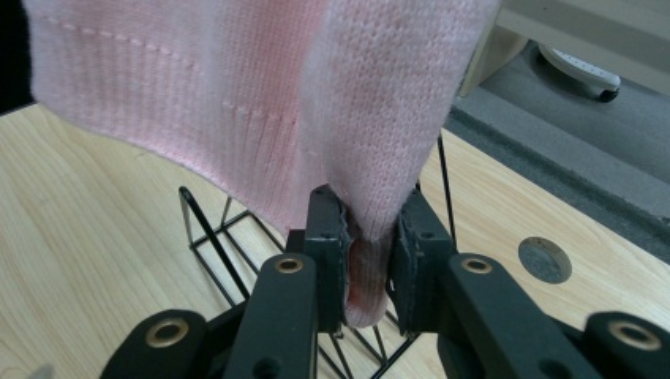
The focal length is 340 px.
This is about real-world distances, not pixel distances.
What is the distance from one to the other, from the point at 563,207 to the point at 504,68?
4.820 ft

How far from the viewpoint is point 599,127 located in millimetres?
1359

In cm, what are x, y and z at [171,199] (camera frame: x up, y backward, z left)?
(-1.0, -34.9, 16.6)

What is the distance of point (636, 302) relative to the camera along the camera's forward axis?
1.002 feet

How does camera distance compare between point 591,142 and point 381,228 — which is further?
point 591,142

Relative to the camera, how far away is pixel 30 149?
0.381 metres

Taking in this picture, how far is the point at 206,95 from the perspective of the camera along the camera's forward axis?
0.140 meters

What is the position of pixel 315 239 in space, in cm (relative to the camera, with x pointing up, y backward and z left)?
(-1.1, -7.7, 0.4)

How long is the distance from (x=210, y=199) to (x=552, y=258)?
343mm

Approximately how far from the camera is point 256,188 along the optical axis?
0.161 meters

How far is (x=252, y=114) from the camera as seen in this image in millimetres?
134

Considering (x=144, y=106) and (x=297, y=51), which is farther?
(x=144, y=106)

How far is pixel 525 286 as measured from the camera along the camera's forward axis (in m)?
0.309

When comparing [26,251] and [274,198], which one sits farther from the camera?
[26,251]

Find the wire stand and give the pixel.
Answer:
[214, 243]

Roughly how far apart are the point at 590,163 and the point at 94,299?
149.0 centimetres

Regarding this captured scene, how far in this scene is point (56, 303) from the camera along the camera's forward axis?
27.9cm

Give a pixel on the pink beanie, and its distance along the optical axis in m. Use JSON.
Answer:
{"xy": [255, 95], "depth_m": 0.129}

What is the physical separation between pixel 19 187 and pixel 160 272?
0.192 meters
